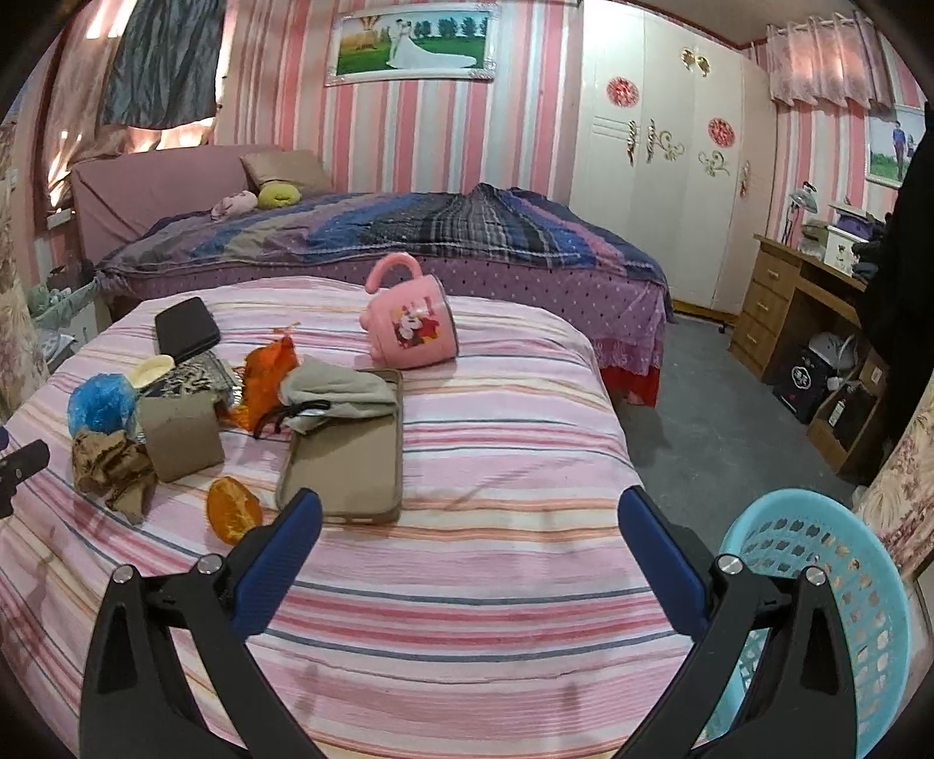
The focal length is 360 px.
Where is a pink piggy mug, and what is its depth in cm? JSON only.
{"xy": [410, 322], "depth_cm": 28.4}
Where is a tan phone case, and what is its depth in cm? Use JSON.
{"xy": [351, 459], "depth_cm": 21.7}
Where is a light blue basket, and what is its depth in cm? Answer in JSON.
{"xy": [760, 533], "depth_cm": 19.4}
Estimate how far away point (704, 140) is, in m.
1.561
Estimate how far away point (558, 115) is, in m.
2.093
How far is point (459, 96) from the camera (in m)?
2.063
